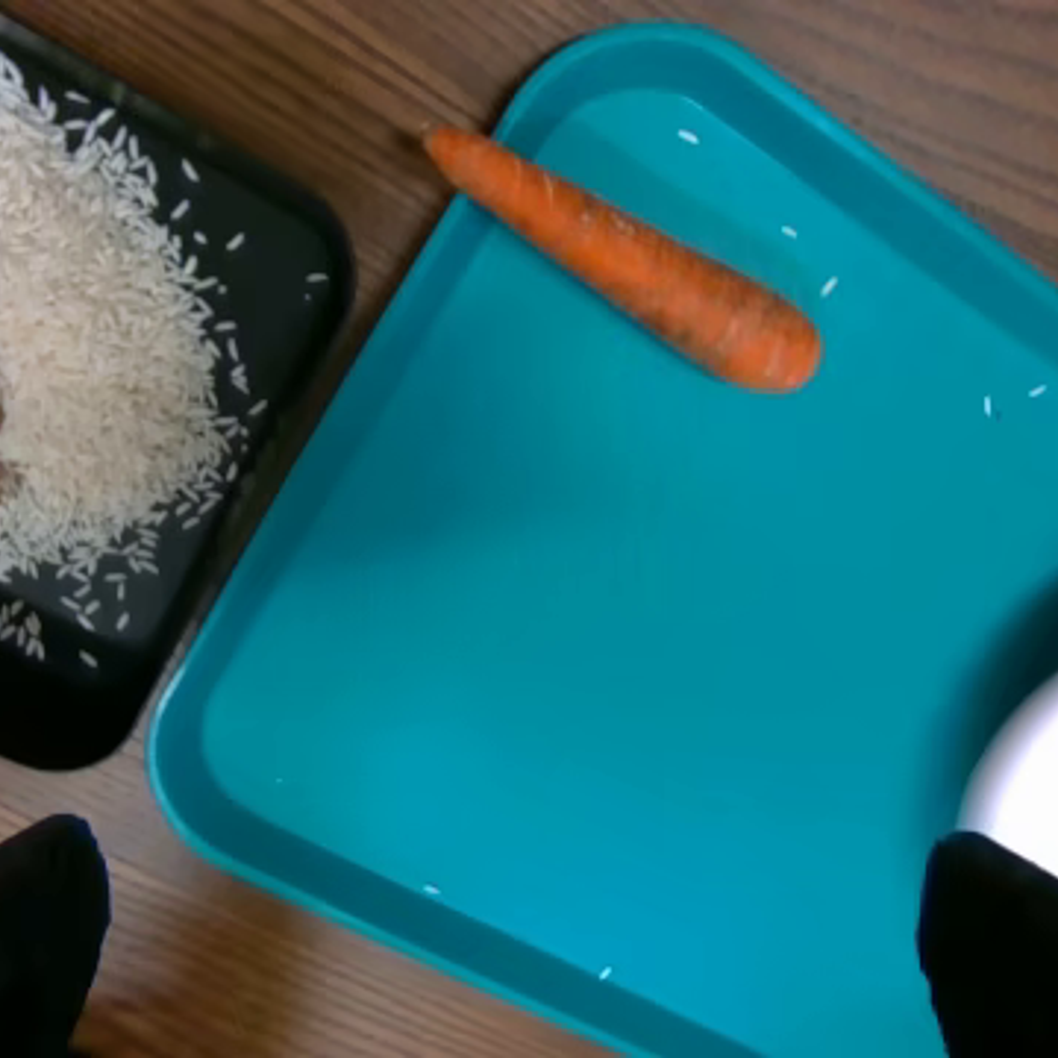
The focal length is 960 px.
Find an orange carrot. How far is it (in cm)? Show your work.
Pixel: (727, 321)
Endpoints: (427, 152), (812, 372)
Size in pixels = √((812 - 427)² + (372 - 152)²) = 443 px
True size ≈ 12.5 cm
Depth = focal length × true size / size in pixels = 960 × 12.5 / 443 = 27.1 cm
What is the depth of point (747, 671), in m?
0.332
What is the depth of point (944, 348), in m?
0.305
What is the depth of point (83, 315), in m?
0.277
